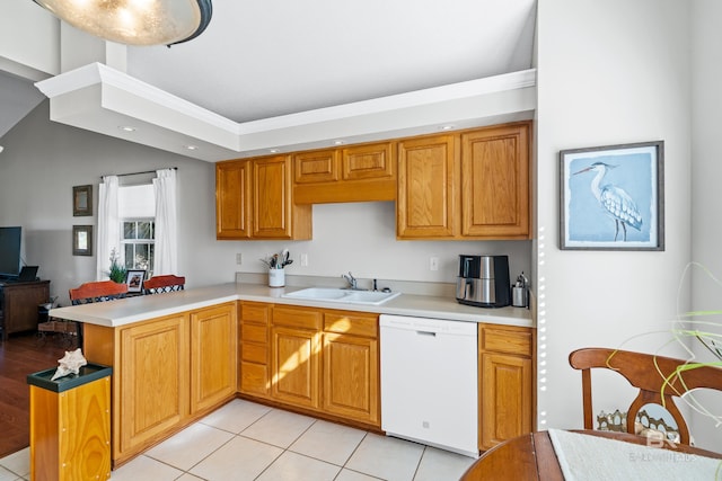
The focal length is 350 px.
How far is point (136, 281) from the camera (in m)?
4.416
